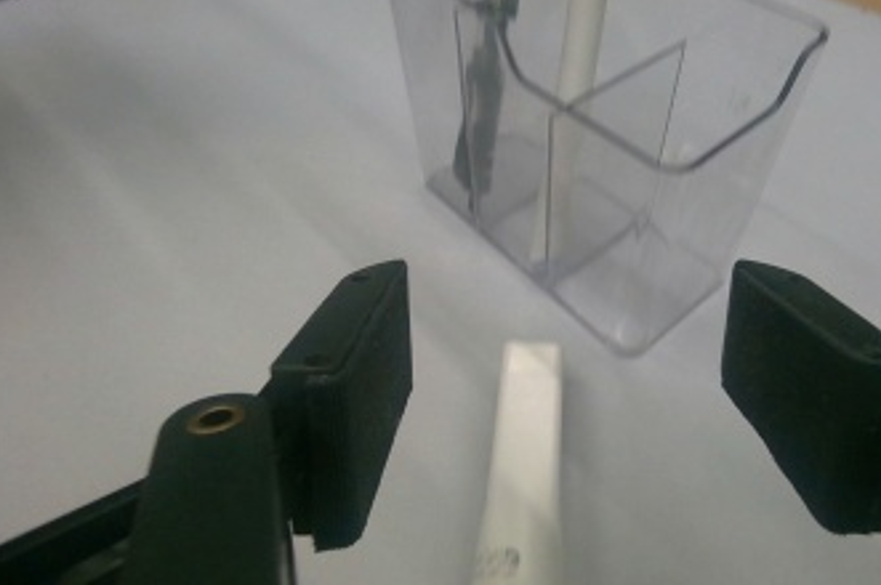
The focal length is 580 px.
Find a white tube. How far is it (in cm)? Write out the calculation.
Position in the image: (523, 538)
Edges: (491, 464), (557, 464)
Size in the image = 557 - 491 = 66 px
Real size ≈ 1.8 cm
Depth = focal length × real size / size in the image = 580 × 1.8 / 66 = 15.8 cm
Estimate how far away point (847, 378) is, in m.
0.069
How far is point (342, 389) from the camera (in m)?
0.066
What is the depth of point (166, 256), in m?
0.238
